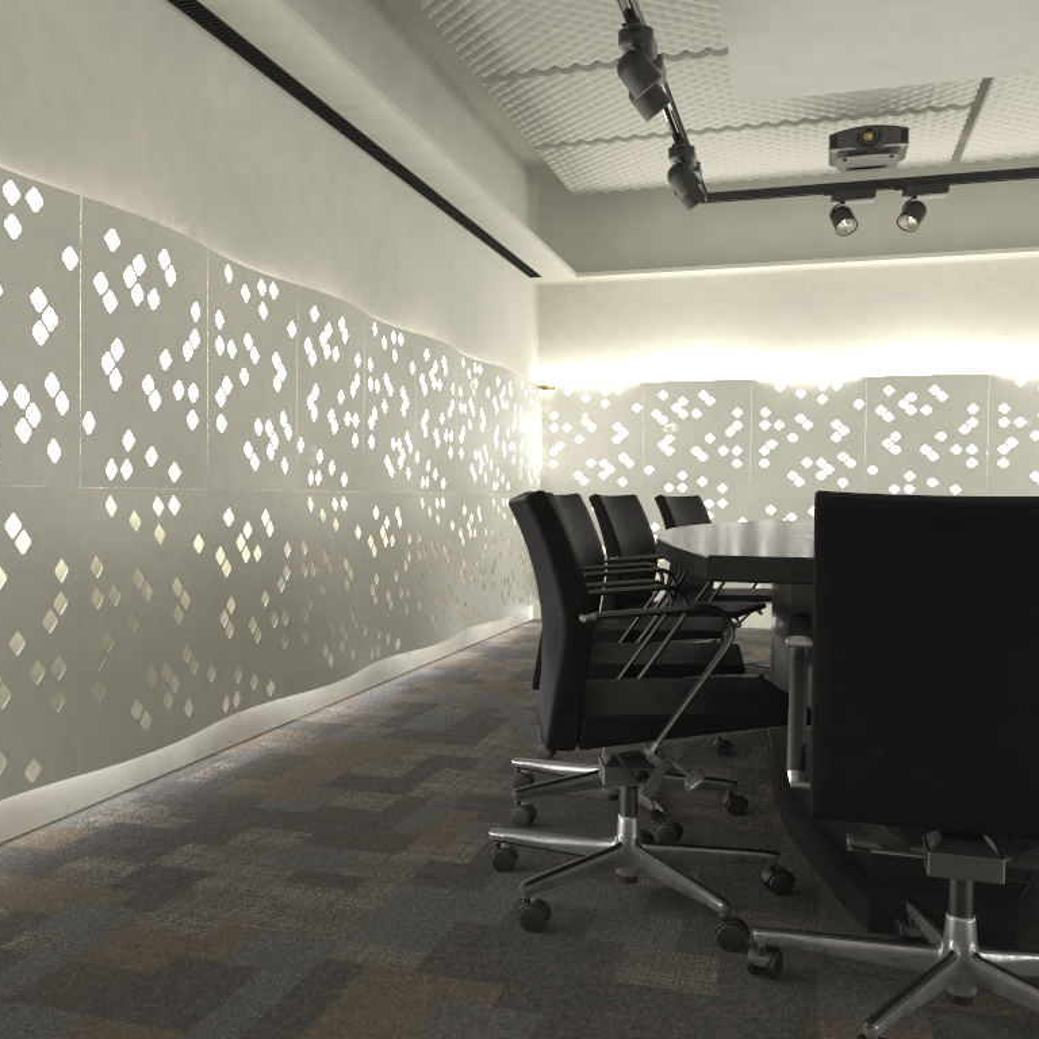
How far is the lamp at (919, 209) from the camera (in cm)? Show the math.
Edge pixels: (946, 183), (903, 230)
True size ~ 26.7 cm
Size in the image = sqrt((946 - 903)**2 + (230 - 183)**2) = 64 px
Focal length ~ 1200 px
Depth = focal length * true size / size in the image = 1200 * 26.7 / 64 = 500.6 cm
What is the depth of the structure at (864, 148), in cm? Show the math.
Edge pixels: (828, 151), (908, 144)
True size ~ 36.3 cm
Size in the image = sqrt((908 - 828)**2 + (151 - 144)**2) = 80 px
Depth = focal length * true size / size in the image = 1200 * 36.3 / 80 = 544.5 cm
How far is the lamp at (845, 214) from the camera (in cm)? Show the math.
Edge pixels: (848, 188), (848, 235)
True size ~ 20.3 cm
Size in the image = 235 - 188 = 47 px
Depth = focal length * true size / size in the image = 1200 * 20.3 / 47 = 518.3 cm
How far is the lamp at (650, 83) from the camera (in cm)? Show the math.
Edge pixels: (636, 50), (650, 119)
True size ~ 21.2 cm
Size in the image = sqrt((650 - 636)**2 + (119 - 50)**2) = 70 px
Depth = focal length * true size / size in the image = 1200 * 21.2 / 70 = 363.4 cm
